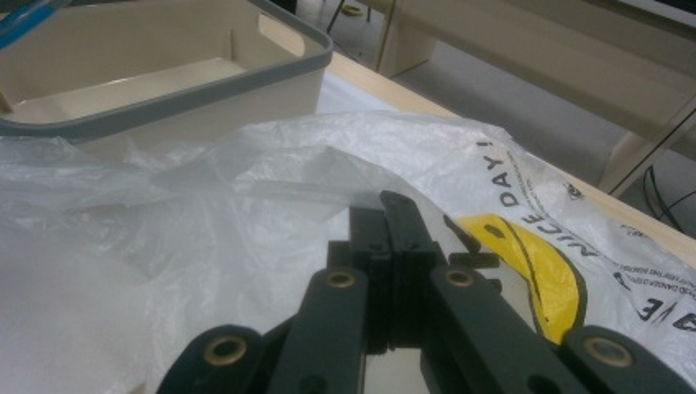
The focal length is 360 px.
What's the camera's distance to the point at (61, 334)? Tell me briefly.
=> It's about 20.7 centimeters away.
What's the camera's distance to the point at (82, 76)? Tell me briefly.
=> It's about 36.0 centimeters away.
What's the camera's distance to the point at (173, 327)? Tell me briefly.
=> It's about 21.8 centimeters away.
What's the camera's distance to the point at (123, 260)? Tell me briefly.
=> It's about 24.3 centimeters away.
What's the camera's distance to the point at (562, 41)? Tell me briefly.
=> It's about 130.3 centimeters away.
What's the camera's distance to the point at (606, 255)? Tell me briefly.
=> It's about 23.4 centimeters away.
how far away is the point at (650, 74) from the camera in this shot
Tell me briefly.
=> It's 120.4 centimeters away.
